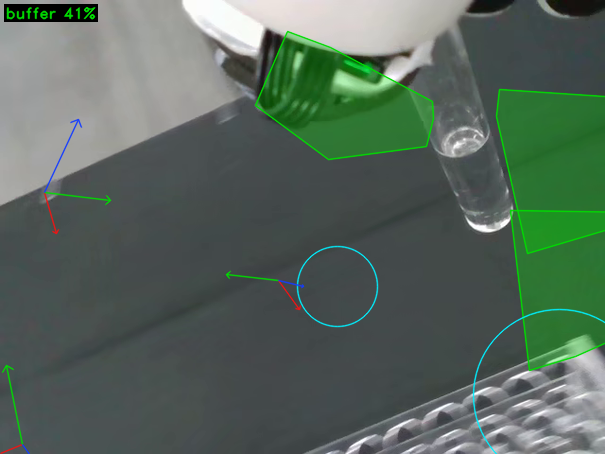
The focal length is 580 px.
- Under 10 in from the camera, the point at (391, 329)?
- nope
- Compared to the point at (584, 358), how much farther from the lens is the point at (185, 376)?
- 6.3 in
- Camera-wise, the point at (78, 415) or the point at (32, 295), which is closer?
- the point at (78, 415)
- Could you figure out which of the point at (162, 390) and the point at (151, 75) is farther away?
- the point at (151, 75)
